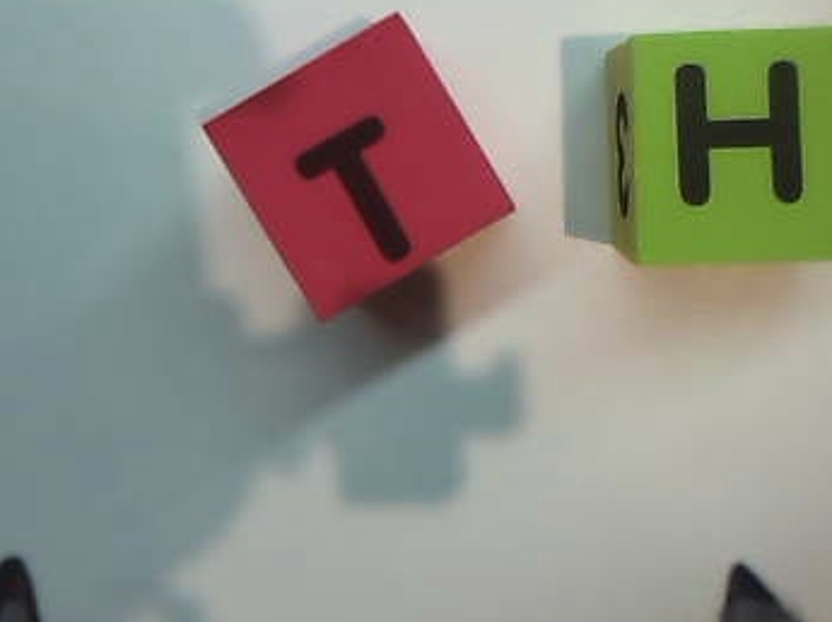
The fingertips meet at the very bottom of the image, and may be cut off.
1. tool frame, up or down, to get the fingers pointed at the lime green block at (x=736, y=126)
down
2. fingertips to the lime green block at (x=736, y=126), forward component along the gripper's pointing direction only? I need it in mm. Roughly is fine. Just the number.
147
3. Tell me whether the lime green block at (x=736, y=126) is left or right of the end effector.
right
